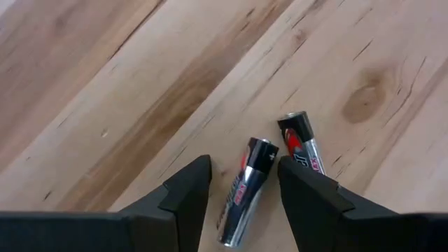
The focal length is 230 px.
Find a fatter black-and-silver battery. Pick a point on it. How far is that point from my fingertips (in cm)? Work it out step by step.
Where the fingertips would meet: at (246, 167), depth: about 11.0 cm
Fatter black-and-silver battery: at (257, 162), depth: about 9.9 cm
Forward = object depth - fingertip depth = 9.9 - 11.0 = -1.1 cm
Right of the fingertips: about 0.4 cm
Down from the fingertips: about -0.4 cm
Distance = sqrt(forward^2 + right^2 + down^2) = sqrt((-1.1)^2 + 0.4^2 + (-0.4)^2) = 1.2 cm
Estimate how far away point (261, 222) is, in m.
0.11
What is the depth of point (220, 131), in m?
0.11
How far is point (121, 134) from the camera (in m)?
0.11
